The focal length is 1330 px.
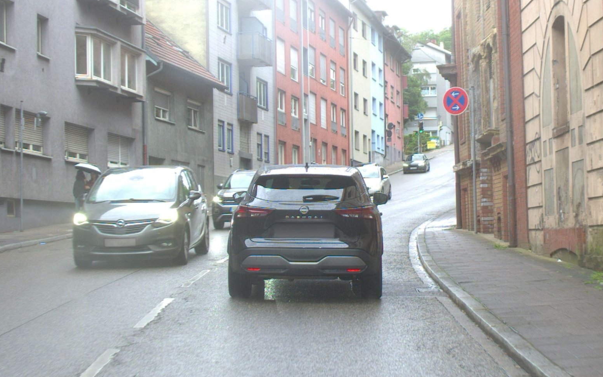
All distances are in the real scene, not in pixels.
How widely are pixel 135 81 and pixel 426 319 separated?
3208 centimetres

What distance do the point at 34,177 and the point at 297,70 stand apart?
123 feet

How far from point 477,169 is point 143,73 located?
19184mm

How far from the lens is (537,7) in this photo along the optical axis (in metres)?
22.1

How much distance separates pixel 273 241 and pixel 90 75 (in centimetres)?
2761

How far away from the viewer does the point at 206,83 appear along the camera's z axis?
54.4 m

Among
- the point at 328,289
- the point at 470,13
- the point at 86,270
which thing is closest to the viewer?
the point at 328,289

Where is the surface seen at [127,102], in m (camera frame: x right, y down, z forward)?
(-5.88, -2.88, 44.87)

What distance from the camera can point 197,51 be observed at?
56.9 meters

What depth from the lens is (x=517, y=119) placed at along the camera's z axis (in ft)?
79.8

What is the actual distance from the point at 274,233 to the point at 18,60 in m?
22.0

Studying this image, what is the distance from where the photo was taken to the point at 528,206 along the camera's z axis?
23352mm

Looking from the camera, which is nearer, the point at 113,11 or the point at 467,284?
the point at 467,284

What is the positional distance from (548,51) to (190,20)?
37368mm

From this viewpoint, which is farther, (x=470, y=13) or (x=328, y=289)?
(x=470, y=13)

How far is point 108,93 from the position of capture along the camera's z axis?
43.1 meters

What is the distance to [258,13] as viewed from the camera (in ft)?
211

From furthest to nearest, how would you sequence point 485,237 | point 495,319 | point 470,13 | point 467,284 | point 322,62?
point 322,62
point 470,13
point 485,237
point 467,284
point 495,319

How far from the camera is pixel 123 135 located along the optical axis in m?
45.0

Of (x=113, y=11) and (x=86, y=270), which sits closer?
(x=86, y=270)

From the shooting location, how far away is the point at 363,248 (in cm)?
1465

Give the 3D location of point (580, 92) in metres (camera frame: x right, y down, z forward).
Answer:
(3.97, -1.35, 18.92)

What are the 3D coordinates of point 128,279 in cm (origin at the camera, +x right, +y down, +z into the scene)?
(-245, 127, 1883)
